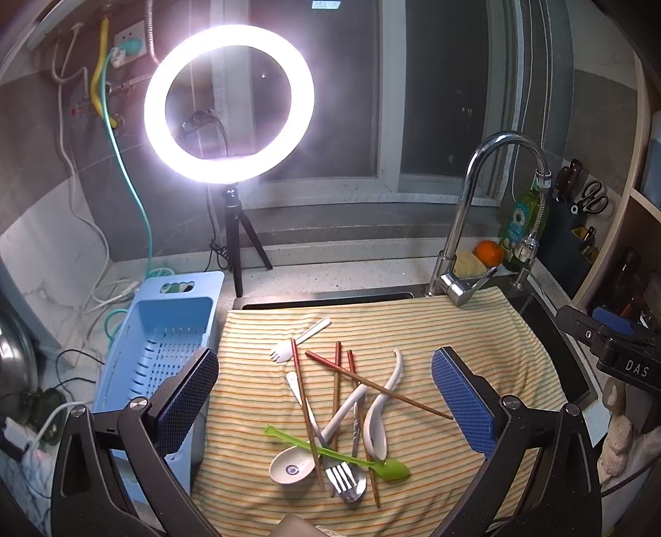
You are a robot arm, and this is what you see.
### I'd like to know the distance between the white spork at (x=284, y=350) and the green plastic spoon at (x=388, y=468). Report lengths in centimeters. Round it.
22 cm

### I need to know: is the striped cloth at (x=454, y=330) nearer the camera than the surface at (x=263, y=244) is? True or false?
True

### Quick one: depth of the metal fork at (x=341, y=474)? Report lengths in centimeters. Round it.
21 cm

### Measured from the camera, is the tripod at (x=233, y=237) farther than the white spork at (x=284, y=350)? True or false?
True

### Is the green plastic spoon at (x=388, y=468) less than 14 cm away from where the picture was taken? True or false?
False

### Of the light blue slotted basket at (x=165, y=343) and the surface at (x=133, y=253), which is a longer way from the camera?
The surface at (x=133, y=253)

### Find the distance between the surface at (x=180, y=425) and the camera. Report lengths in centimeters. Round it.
7 cm

